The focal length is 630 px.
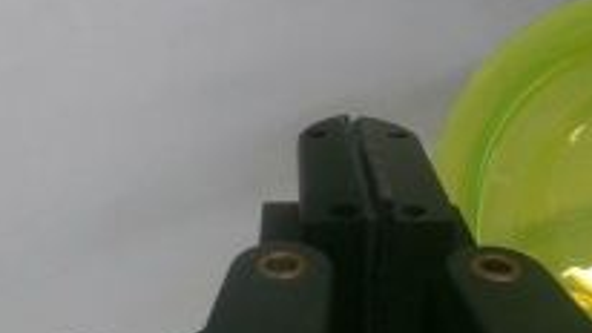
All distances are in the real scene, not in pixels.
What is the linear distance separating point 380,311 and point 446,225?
0.015 m

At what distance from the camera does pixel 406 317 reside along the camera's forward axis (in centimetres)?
8.5

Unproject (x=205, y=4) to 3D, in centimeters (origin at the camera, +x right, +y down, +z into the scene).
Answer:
(-3.0, -5.3, 20.8)

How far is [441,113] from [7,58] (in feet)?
0.448

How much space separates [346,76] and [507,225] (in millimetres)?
66

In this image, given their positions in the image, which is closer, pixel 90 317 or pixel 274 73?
pixel 90 317

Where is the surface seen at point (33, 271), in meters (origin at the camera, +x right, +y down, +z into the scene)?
(-0.068, 0.027, 0.162)

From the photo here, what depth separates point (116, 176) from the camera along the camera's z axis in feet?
0.570

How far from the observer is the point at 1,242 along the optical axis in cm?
16.8

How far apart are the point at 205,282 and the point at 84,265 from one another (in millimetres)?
32

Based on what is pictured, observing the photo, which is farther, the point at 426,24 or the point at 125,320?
the point at 426,24

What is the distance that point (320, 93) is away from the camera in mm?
185

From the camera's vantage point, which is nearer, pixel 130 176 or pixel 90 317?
pixel 90 317

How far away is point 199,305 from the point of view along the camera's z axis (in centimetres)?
15.5

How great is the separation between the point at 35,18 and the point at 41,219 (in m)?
0.077

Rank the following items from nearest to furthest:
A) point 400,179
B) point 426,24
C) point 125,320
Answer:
point 400,179, point 125,320, point 426,24

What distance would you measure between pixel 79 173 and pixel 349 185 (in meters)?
0.106

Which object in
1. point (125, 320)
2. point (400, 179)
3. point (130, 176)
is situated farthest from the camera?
point (130, 176)

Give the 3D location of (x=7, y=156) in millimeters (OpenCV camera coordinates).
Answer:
(-83, -3, 180)

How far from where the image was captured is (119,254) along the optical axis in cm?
16.1

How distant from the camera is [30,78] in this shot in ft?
0.640

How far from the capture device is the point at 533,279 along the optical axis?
7.4cm

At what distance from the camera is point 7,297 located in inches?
6.28
